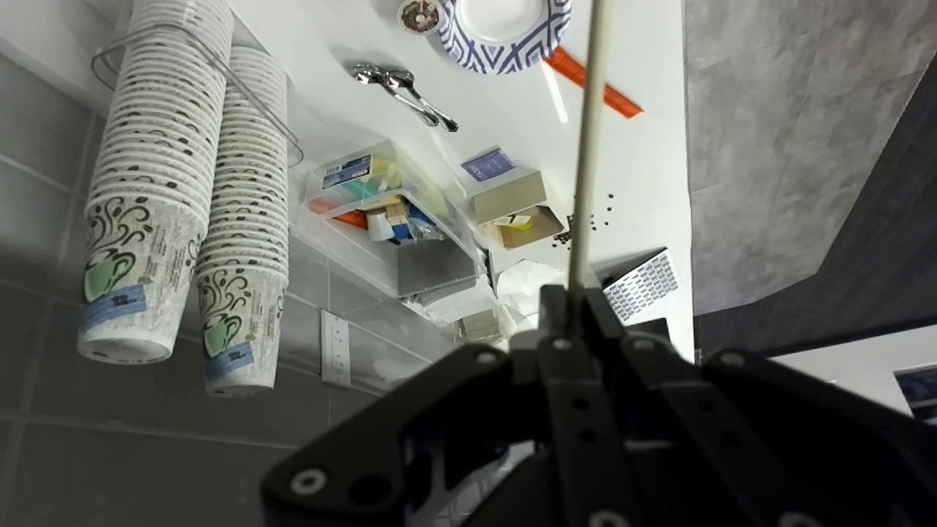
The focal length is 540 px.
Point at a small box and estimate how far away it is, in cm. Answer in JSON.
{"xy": [522, 200], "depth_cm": 91.2}
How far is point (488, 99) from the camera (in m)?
0.744
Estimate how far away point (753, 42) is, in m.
1.828
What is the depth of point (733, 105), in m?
2.105
